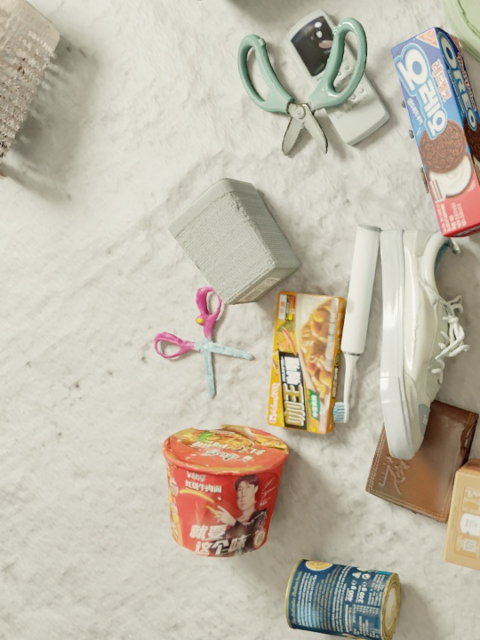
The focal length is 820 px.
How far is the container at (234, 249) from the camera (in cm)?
90.9
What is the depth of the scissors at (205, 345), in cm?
96.8
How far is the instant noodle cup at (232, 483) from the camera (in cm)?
90.2
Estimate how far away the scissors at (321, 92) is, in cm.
89.5
